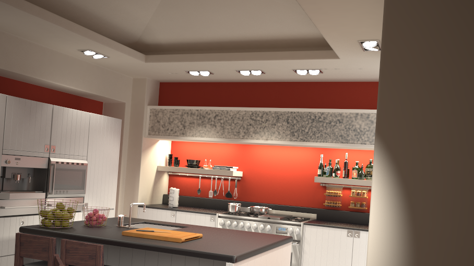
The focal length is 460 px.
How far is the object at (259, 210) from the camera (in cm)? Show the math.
Opposite edges: (249, 210), (269, 210)
Physical size ≈ 30.9 cm
Apparent size = 269 − 249 = 20 px
Distance from the camera = focal length × physical size ÷ apparent size = 460 × 30.9 ÷ 20 = 710.7 cm
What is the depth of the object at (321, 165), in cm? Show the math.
Opposite edges: (322, 154), (319, 176)
Physical size ≈ 33.4 cm
Apparent size = √((322 − 319)² + (176 − 154)²) = 22 px
Distance from the camera = focal length × physical size ÷ apparent size = 460 × 33.4 ÷ 22 = 698.4 cm
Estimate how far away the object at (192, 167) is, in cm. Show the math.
Opposite edges: (185, 166), (200, 167)
Physical size ≈ 24.2 cm
Apparent size = √((200 − 185)² + (167 − 166)²) = 15 px
Distance from the camera = focal length × physical size ÷ apparent size = 460 × 24.2 ÷ 15 = 742.1 cm
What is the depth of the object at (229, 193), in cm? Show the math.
Opposite edges: (228, 178), (230, 198)
Physical size ≈ 32.2 cm
Apparent size = √((230 − 228)² + (198 − 178)²) = 20 px
Distance from the camera = focal length × physical size ÷ apparent size = 460 × 32.2 ÷ 20 = 740.6 cm
